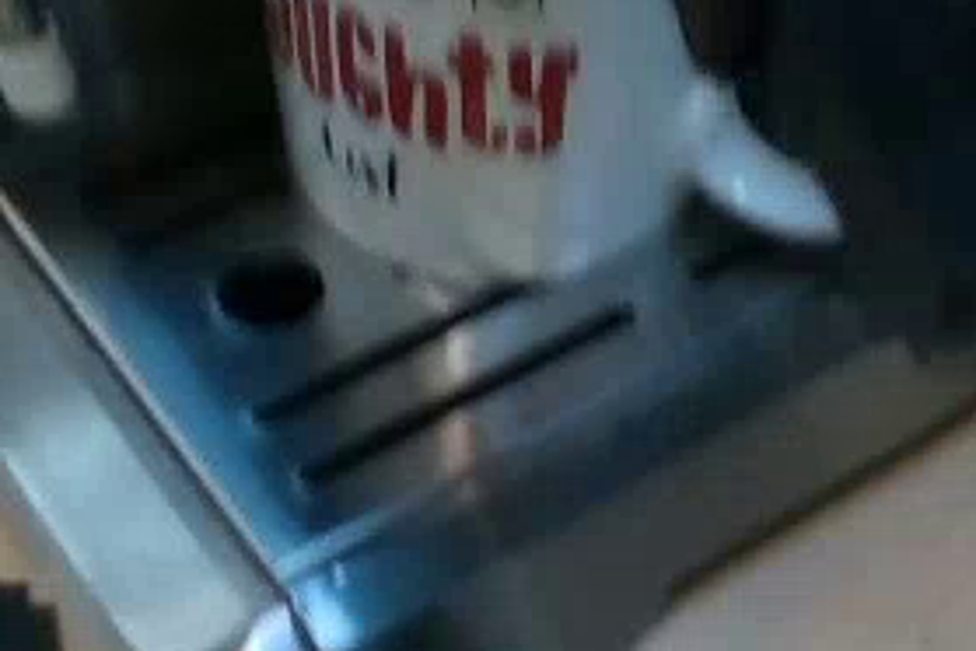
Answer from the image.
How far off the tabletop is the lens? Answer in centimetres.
It's 32.5 cm up.
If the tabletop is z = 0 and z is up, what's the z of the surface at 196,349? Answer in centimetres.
Its height is 5.4 cm.
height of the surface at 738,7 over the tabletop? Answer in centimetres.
It's 18.3 cm up.
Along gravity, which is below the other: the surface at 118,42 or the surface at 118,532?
The surface at 118,532 is lower.
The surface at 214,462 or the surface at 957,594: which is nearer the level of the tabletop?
It's the surface at 957,594.
